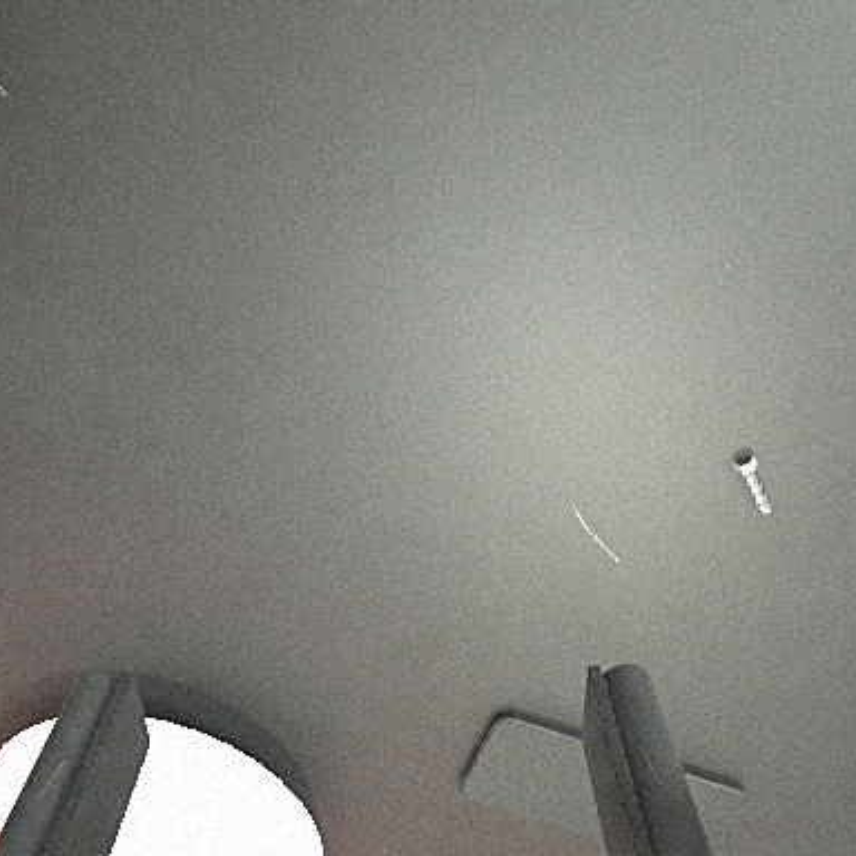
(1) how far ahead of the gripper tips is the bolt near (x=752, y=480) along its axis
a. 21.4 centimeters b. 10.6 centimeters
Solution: a
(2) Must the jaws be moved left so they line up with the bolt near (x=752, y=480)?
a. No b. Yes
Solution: a
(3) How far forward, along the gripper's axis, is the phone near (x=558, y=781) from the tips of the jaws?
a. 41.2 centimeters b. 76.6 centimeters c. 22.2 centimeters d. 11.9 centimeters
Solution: c
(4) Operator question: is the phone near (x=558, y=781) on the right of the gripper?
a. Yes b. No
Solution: a
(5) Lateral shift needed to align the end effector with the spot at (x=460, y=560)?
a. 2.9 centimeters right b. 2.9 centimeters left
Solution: a
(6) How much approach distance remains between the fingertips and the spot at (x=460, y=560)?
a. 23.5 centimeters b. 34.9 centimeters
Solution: a
